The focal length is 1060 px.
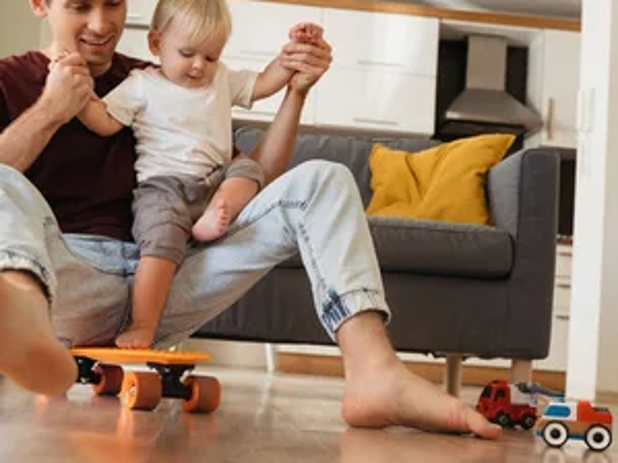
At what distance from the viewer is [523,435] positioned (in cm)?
177

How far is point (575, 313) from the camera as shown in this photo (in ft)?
15.0

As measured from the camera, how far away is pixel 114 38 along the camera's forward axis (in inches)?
73.2

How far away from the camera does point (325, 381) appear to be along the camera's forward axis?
15.1ft

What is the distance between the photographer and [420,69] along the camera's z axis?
643cm

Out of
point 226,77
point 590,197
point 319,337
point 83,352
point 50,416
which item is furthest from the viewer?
point 590,197

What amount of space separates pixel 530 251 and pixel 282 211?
1.80 meters

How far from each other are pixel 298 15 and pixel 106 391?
4866mm

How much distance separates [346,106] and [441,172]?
2.55 metres

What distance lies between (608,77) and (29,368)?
3.90 m

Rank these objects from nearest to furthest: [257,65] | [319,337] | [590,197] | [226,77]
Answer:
[226,77] < [319,337] < [590,197] < [257,65]

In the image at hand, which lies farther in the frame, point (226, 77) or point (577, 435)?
point (226, 77)

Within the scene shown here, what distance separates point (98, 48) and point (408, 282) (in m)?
1.60

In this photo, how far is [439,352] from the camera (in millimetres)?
3237

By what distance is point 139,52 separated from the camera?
6228 millimetres

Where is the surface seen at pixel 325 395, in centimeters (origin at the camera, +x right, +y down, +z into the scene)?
(4, 43, 280)

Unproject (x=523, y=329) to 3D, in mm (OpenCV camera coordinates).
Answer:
(647, 296, 3211)

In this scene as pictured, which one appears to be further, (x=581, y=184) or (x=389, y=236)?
(x=581, y=184)

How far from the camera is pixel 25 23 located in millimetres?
3150

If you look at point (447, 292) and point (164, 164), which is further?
point (447, 292)

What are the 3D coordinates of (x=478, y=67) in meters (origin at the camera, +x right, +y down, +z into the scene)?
(1.05, -1.02, 6.59)

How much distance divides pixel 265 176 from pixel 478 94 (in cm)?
480

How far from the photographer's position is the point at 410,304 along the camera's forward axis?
319 centimetres
